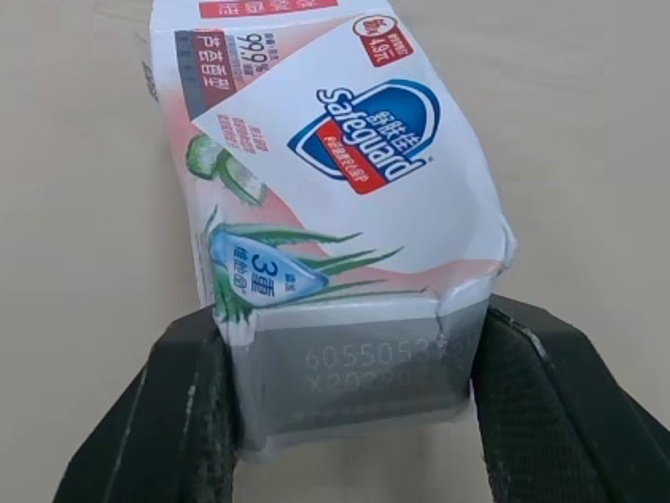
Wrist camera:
Find the distance between pixel x=441, y=285 and the camera. Give it in inches. Format: JSON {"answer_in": 3.5}
Find the distance between pixel x=204, y=153 and the camera. Give it in inches. Format: JSON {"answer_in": 4.4}
Find the distance between pixel x=193, y=454 and the camera. Give it in inches. Format: JSON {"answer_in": 2.6}
Find the distance between pixel x=417, y=67 and the camera. Give it in inches. Format: JSON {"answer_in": 5.2}
Find the distance between pixel x=382, y=376 and the camera. Give it in inches. Format: JSON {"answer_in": 3.6}
Find the distance between pixel x=463, y=269 and the camera. Give it in inches. Format: JSON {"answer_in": 3.5}
Depth of pixel x=397, y=269 from the viewer, in inches? Format: JSON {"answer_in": 3.5}
I want to know how far pixel x=463, y=269 is from pixel x=382, y=376. Give it in inches. Format: JSON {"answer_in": 0.8}
